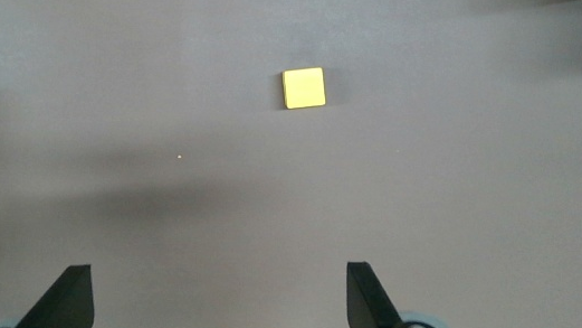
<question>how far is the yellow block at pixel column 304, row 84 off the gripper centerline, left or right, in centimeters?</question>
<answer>8.9 cm to the right or so.</answer>
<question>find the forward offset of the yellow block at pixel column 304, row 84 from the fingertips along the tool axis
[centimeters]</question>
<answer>41.7 cm forward.</answer>
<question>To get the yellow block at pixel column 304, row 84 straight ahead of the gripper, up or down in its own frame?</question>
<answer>It's up in the gripper's frame.</answer>
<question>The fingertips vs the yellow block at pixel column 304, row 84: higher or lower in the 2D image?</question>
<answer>In the 2D image, the fingertips appear lower than the yellow block at pixel column 304, row 84.</answer>
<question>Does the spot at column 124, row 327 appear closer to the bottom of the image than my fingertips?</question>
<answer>Yes.</answer>
